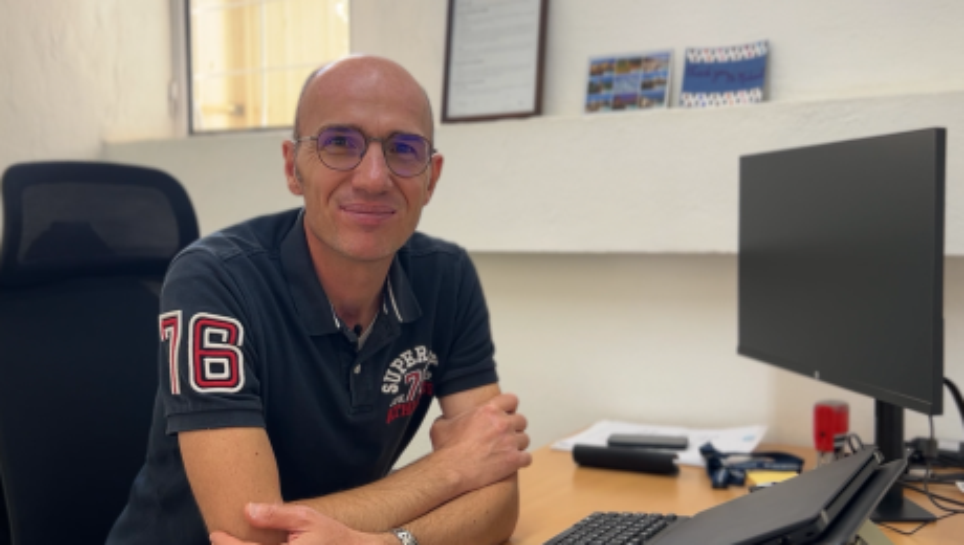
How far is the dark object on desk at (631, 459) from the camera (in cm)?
172.0
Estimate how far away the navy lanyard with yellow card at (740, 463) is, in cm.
165.7
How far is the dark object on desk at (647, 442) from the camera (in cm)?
186.3
